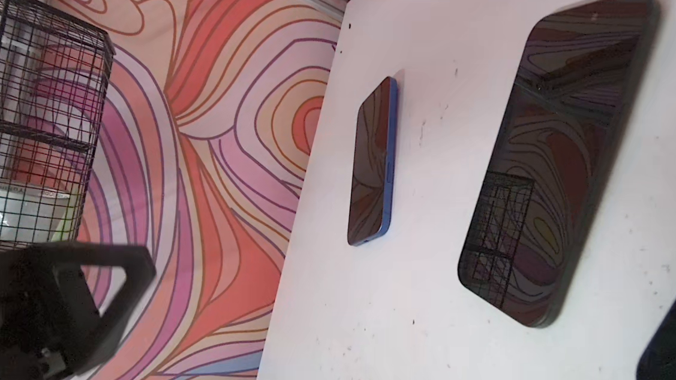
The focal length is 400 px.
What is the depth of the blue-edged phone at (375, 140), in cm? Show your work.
Physical span: about 15.2 cm
Endpoints: (367, 240), (381, 82)
Span in the image = sqrt((381 - 367)^2 + (240 - 82)^2) = 159 px
Depth = focal length * physical span / span in the image = 400 * 15.2 / 159 = 38.2 cm
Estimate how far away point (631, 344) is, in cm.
15.8
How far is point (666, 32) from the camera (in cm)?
17.2
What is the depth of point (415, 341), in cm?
28.1
